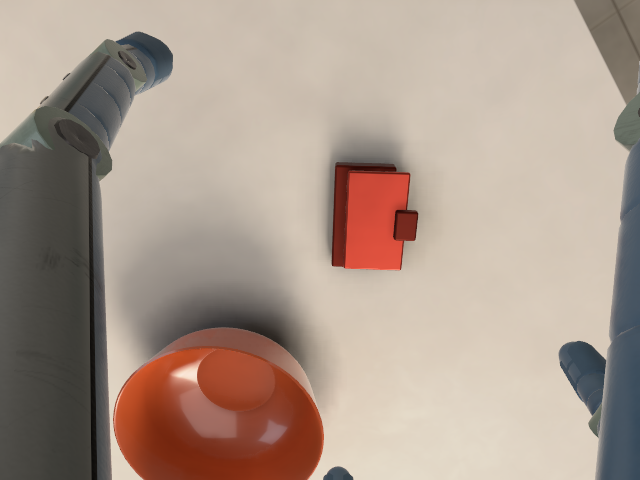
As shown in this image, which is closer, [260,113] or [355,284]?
[260,113]

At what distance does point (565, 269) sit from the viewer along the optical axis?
40.3cm

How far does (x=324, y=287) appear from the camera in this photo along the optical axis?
0.416 meters

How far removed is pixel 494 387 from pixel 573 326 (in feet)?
0.318

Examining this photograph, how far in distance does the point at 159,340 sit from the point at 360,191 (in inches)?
9.91

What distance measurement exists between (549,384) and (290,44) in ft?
1.322

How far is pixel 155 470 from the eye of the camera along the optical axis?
41.1 cm

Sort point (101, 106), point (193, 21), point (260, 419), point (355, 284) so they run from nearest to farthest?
1. point (101, 106)
2. point (193, 21)
3. point (355, 284)
4. point (260, 419)

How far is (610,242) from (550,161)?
0.316ft

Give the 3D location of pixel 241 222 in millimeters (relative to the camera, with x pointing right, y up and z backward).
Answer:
(-70, 16, -396)

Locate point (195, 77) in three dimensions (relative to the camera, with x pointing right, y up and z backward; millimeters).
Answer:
(-99, 129, -353)

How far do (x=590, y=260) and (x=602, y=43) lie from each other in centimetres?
85.6

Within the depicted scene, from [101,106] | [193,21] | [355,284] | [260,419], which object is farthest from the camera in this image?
[260,419]

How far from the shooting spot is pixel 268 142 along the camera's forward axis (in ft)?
1.214

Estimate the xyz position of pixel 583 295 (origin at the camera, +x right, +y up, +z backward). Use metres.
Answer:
(0.243, -0.051, -0.411)

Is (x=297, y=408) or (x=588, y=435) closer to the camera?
(x=297, y=408)

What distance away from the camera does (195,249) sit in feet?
1.334

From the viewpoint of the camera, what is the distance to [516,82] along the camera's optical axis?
34.8 centimetres

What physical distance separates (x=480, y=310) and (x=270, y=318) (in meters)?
0.199

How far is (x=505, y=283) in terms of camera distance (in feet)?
1.343

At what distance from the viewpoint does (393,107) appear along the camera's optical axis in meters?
0.357

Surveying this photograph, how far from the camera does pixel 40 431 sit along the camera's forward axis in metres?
0.040

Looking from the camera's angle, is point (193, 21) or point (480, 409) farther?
point (480, 409)
